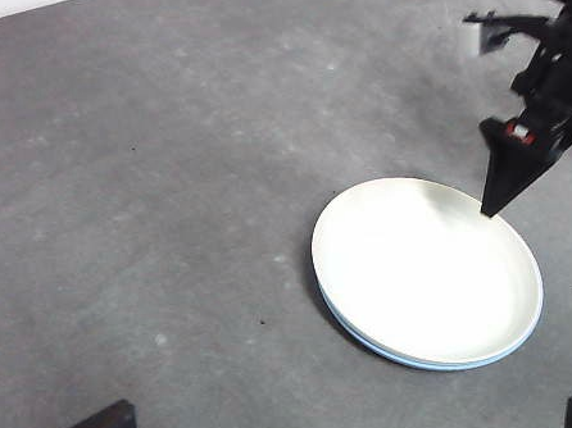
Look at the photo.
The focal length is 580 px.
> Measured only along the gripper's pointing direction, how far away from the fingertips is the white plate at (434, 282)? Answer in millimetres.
About 378 mm
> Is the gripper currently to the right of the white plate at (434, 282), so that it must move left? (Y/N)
N
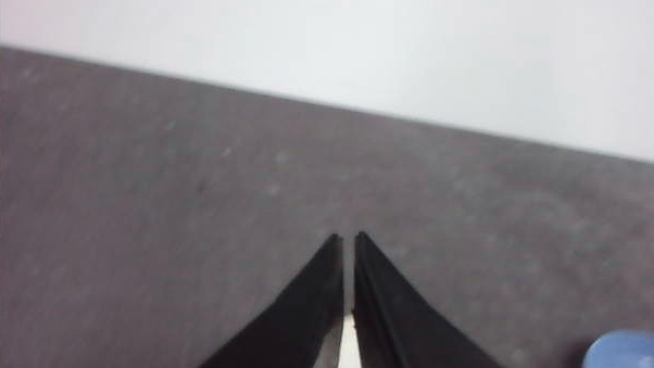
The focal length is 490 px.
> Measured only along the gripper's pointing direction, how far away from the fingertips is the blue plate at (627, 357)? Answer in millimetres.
About 239 mm
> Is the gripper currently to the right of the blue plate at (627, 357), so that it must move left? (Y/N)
N
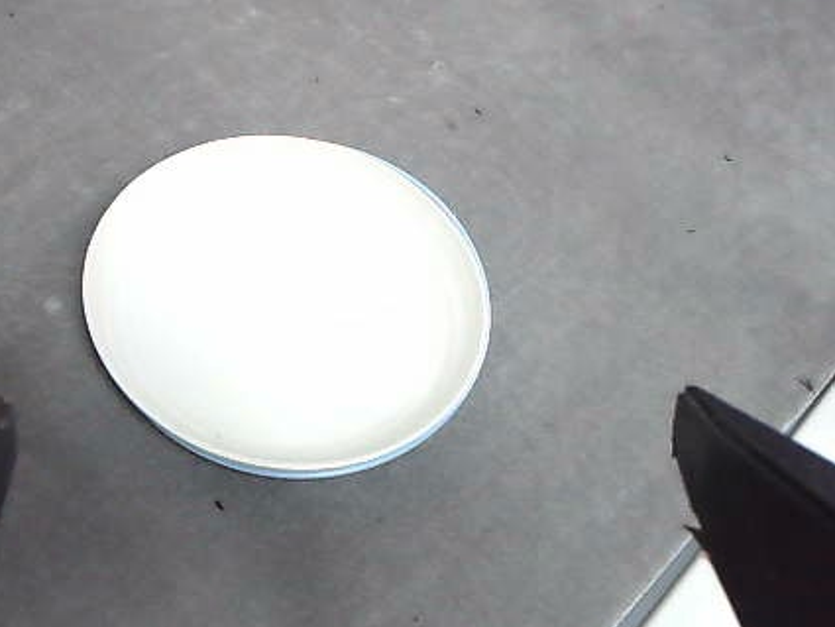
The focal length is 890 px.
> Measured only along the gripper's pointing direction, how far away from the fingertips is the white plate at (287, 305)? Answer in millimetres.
About 324 mm
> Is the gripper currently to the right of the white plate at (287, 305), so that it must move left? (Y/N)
Y
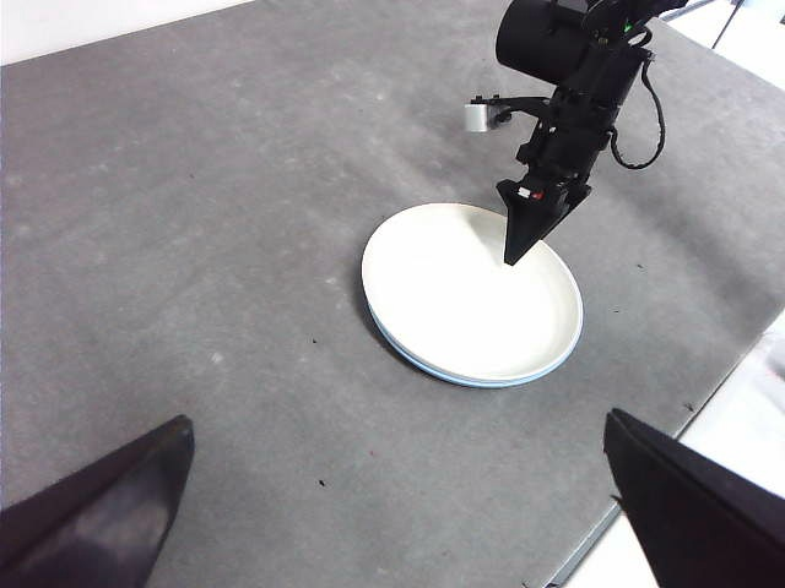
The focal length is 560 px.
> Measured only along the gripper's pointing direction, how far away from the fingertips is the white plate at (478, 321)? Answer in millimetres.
About 360 mm
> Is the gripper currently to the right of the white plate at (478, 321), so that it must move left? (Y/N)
N
